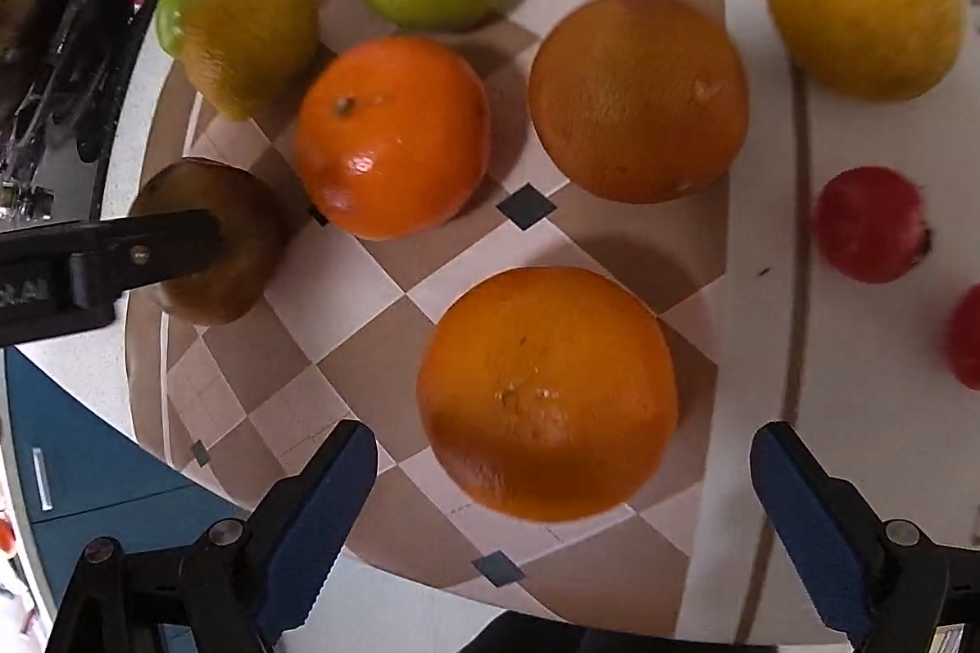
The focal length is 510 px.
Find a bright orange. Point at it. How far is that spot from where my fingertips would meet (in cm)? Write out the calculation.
Where the fingertips would meet: at (566, 427), depth: about 12.9 cm
Bright orange: at (545, 390), depth: about 10.2 cm
Ahead = object depth - fingertip depth = 10.2 - 12.9 = -2.7 cm
Right of the fingertips: about -0.5 cm
Down from the fingertips: about -1.6 cm
Distance = sqrt(ahead^2 + right^2 + down^2) = sqrt((-2.7)^2 + (-0.5)^2 + (-1.6)^2) = 3.2 cm
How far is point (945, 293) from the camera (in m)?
0.11
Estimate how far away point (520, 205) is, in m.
0.15
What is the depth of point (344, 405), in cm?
16.7
